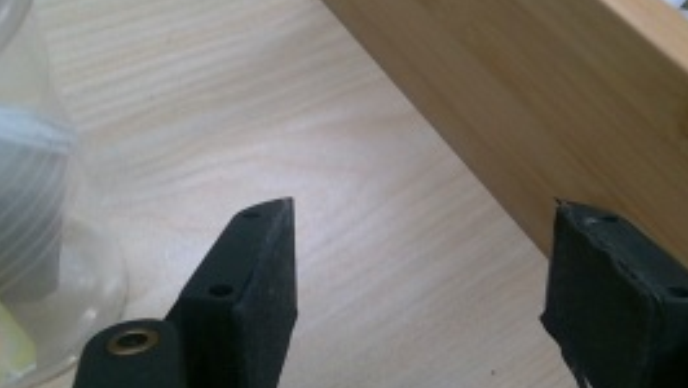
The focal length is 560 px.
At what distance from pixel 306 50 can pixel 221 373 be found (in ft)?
0.500

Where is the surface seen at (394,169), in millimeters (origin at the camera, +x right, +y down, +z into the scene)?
(16, -8, 178)

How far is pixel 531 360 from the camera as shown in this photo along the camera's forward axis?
5.71 inches

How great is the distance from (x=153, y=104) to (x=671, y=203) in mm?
152

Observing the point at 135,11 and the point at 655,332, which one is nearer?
the point at 655,332

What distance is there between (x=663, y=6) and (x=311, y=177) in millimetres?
103

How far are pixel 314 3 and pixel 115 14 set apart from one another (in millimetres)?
73

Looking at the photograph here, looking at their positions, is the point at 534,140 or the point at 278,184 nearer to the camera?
the point at 534,140

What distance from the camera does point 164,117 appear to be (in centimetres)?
18.3

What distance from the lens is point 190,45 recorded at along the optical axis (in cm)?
20.3

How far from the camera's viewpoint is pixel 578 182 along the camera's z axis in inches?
5.50

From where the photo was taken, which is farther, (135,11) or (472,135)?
(135,11)

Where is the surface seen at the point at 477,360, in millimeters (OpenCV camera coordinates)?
(35, 44, 144)

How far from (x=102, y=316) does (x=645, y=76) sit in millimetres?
135

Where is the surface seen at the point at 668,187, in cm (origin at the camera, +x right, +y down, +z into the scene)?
(7.0, -0.1, 11.6)

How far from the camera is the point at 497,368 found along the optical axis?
0.143 metres

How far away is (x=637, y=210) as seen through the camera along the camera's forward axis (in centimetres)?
12.6

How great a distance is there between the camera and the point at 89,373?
0.063 meters

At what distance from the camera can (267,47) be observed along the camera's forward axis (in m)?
0.205

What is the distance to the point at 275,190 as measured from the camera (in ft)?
0.559

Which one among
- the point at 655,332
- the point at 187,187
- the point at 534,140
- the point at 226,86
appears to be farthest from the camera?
the point at 226,86

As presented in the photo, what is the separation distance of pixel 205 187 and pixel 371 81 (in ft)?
0.230

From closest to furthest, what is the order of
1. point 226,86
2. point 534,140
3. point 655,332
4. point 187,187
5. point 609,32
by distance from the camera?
1. point 655,332
2. point 609,32
3. point 534,140
4. point 187,187
5. point 226,86
